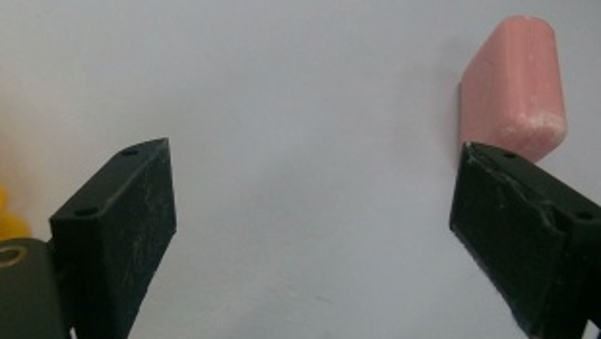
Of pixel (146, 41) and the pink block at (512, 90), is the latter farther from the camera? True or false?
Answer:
false
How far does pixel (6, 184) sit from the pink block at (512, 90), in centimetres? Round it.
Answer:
Straight line: 24 cm.
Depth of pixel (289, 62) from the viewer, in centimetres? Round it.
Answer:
26 cm or so.
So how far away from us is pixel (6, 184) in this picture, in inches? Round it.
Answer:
Approximately 8 in.
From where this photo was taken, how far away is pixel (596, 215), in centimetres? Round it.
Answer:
Somewhere near 7 cm.
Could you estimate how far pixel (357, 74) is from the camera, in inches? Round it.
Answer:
Looks like 10 in.
